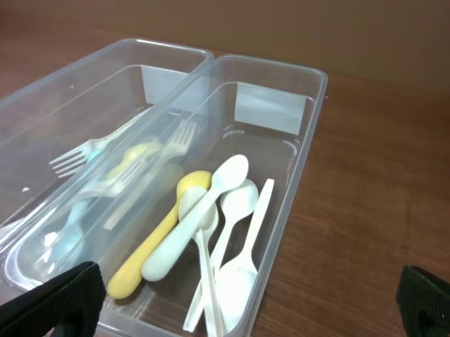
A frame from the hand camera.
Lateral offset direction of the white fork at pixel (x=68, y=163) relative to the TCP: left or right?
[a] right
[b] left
[b] left
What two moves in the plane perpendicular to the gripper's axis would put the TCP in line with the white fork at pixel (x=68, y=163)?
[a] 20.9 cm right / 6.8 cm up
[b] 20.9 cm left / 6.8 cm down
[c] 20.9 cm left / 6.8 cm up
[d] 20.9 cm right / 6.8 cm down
[b] 20.9 cm left / 6.8 cm down
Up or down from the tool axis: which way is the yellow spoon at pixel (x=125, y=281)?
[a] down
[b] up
[a] down
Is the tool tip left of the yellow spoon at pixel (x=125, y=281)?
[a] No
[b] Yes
[a] No
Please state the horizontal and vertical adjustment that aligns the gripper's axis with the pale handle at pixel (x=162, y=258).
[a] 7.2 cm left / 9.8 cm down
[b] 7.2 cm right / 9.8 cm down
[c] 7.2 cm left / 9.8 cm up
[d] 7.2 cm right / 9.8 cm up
[a] 7.2 cm left / 9.8 cm down
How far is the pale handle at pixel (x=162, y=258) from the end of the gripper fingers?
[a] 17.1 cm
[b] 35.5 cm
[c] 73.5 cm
[a] 17.1 cm
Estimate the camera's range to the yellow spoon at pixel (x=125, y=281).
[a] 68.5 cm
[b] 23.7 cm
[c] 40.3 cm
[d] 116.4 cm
[b] 23.7 cm
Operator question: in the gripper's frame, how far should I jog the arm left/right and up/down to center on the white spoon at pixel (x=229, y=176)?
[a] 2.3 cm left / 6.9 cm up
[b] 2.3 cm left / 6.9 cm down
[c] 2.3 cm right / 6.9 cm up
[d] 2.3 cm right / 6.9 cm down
[b] 2.3 cm left / 6.9 cm down
